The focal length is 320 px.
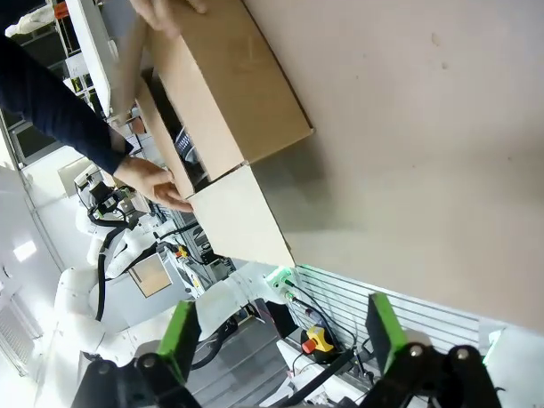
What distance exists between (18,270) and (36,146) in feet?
8.497

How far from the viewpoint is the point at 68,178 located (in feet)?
16.032

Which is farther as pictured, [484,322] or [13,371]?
[13,371]

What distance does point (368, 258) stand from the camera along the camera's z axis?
0.415m

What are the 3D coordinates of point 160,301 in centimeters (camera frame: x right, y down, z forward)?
(-189.9, 166.2, 509.4)

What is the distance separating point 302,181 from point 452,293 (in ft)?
0.833

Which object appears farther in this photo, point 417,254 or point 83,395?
point 417,254

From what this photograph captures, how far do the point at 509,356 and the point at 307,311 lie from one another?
2.356ft

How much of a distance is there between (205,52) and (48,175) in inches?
232.78

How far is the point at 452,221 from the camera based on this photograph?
0.904ft

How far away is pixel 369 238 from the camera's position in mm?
394

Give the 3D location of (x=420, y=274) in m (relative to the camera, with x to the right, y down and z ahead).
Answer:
(0.175, 0.081, 0.345)

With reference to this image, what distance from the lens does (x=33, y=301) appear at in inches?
125.78

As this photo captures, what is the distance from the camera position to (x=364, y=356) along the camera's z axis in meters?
0.779

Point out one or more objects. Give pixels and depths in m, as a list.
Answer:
- box (232, 92): 0.330 m

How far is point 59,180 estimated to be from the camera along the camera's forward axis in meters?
4.843

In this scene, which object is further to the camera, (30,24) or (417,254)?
(30,24)

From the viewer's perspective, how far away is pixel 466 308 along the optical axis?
0.301 meters
